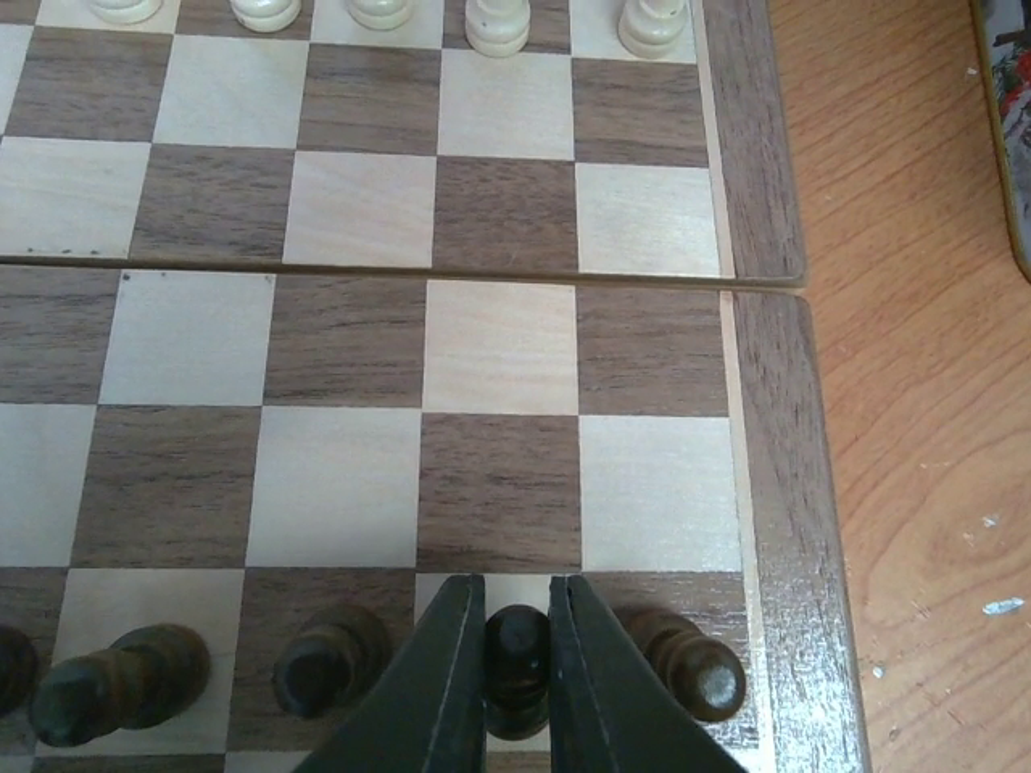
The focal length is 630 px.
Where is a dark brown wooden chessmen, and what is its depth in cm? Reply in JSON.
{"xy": [131, 685], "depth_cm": 8.9}
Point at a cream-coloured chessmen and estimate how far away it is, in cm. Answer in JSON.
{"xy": [664, 28], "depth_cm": 14.5}
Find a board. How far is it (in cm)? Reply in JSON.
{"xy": [181, 137], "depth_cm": 13.5}
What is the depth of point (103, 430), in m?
0.117
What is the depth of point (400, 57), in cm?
14.5
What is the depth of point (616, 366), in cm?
12.8
